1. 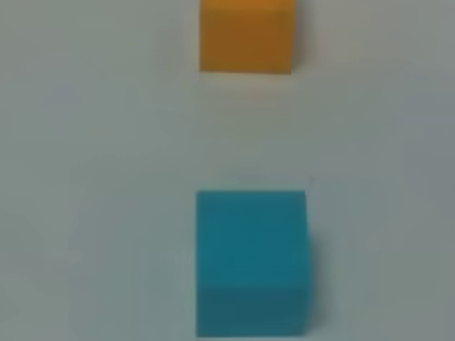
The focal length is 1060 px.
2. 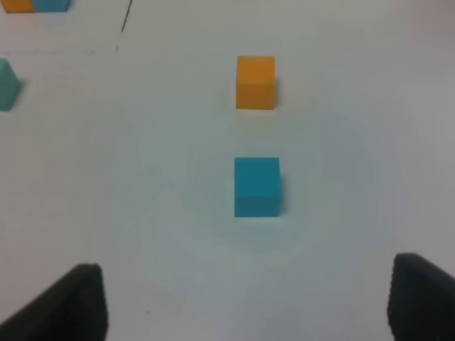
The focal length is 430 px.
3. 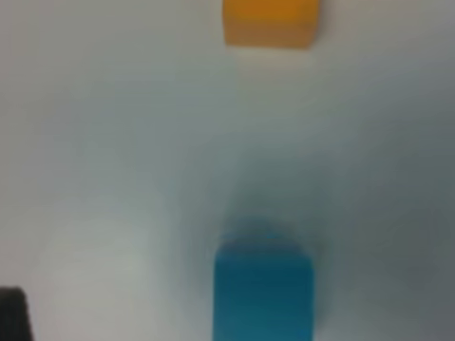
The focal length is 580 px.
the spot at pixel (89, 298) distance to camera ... 266 mm.
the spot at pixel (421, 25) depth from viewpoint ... 278 mm.
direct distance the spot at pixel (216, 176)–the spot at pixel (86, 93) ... 74 mm.
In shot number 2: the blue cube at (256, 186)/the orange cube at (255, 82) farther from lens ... The orange cube.
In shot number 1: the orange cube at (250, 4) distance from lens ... 447 mm.
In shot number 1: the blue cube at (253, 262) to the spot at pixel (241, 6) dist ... 128 mm.
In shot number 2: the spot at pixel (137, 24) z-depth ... 554 mm.
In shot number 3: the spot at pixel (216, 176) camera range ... 271 mm.
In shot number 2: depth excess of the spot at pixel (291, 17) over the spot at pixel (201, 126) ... 110 mm.
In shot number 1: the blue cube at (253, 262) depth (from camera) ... 367 mm.
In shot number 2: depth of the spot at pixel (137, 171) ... 421 mm.
